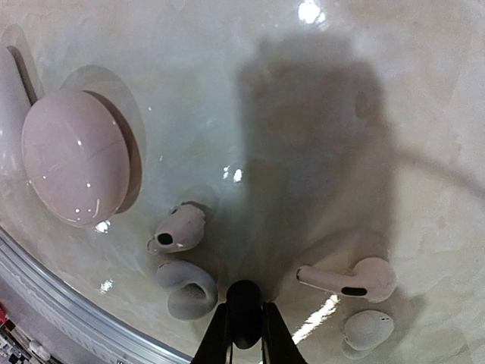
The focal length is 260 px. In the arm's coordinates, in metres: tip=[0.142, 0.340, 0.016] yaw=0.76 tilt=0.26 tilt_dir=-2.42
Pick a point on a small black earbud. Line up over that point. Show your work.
Small black earbud: at (244, 307)
Going straight down, the gripper lands at: (246, 314)
Offset right in the image ≈ 0.000 m
Offset up in the image ≈ 0.009 m
Image right, in the arm's axes = (cos(yaw), sin(yaw)) = (cos(0.76), sin(0.76)) = (0.725, 0.689)
Image up, in the arm's axes = (-sin(yaw), cos(yaw)) = (-0.689, 0.725)
Move = offset right × image right + offset up × image up = 0.000 × (0.725, 0.689) + 0.009 × (-0.689, 0.725) = (-0.006, 0.007) m
Goal = tip + move = (0.142, 0.340) + (-0.006, 0.007) = (0.136, 0.347) m
Length of the move = √((-0.006)² + 0.007²) = 0.009 m
Lined up before moving (within 0.02 m)? 0.009 < 0.02, so yes
